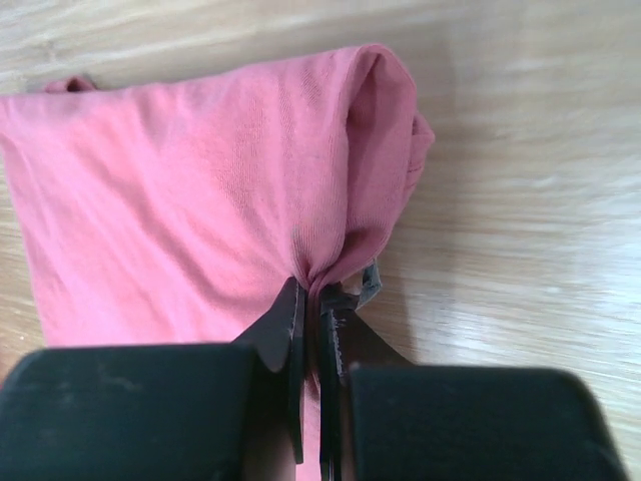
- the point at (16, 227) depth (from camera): 306 mm
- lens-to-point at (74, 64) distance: 232 mm
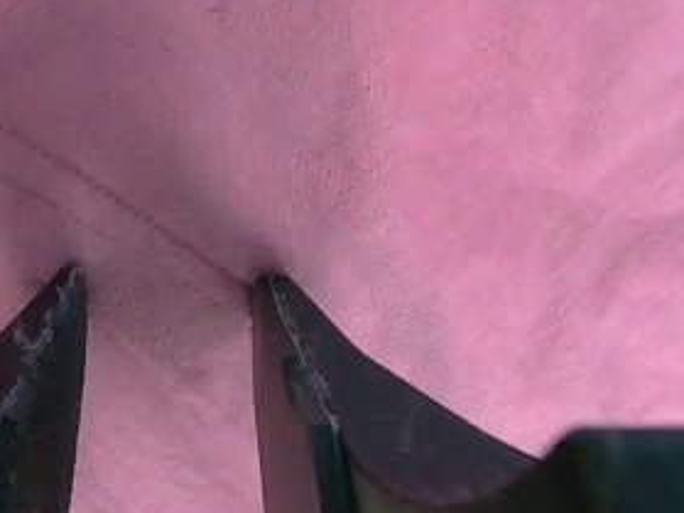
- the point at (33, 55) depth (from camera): 129 mm
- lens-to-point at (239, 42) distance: 138 mm
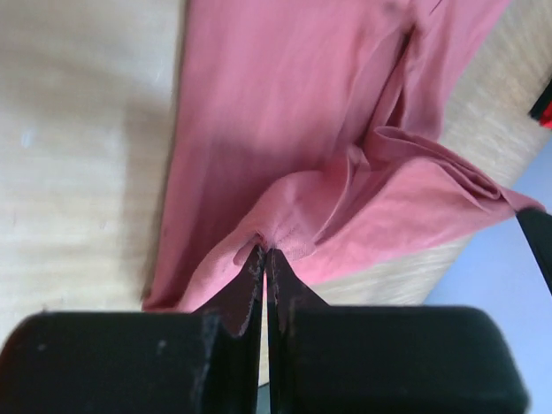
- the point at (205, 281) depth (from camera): 190 mm
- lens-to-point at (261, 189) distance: 234 mm
